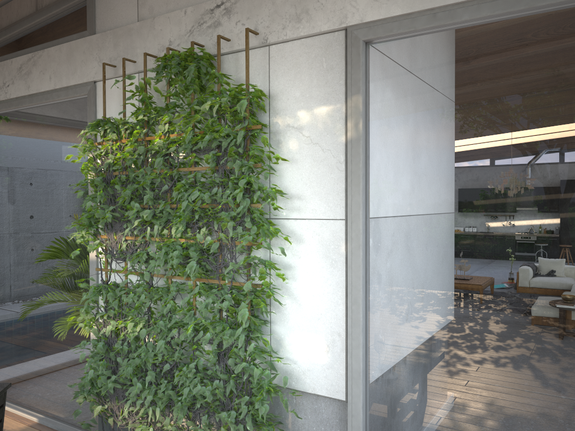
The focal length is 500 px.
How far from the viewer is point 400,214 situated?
7.93ft

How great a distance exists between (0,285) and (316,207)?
3.26 m

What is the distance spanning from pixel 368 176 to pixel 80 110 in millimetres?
2381

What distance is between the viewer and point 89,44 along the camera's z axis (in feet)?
11.7

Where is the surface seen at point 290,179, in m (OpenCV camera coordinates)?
(0.01, -0.20, 2.72)

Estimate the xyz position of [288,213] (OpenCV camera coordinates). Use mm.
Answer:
(8, -11, 2732)

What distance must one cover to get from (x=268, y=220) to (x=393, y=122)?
84 centimetres

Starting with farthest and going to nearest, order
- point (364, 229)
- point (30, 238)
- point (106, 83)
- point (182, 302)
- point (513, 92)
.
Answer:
point (30, 238)
point (106, 83)
point (182, 302)
point (364, 229)
point (513, 92)

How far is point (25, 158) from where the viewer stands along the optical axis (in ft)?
13.5

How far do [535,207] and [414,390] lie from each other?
1.02 meters

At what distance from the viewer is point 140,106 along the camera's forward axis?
3345 millimetres

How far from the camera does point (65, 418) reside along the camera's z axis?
3.91 metres

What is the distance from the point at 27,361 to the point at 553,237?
4.07m

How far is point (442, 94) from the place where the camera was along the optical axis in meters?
2.30

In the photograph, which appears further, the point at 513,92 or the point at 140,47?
the point at 140,47

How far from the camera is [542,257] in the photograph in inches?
82.2

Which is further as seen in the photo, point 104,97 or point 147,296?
point 104,97

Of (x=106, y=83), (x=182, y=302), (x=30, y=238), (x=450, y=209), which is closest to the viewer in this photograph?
(x=450, y=209)

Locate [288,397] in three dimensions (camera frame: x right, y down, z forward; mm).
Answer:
(5, 1041, 2845)

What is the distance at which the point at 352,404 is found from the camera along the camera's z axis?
2.53 metres

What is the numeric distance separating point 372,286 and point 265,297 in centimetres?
58

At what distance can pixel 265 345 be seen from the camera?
272 cm

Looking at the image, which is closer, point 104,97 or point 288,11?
point 288,11
